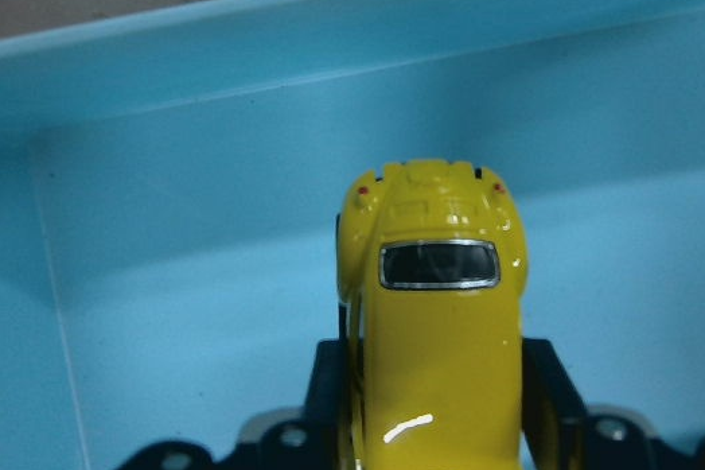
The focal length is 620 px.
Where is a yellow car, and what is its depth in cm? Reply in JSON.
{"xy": [431, 236], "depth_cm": 14.4}
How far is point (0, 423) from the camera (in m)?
0.207
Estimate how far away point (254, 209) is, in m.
0.238
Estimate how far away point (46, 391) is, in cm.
23.2
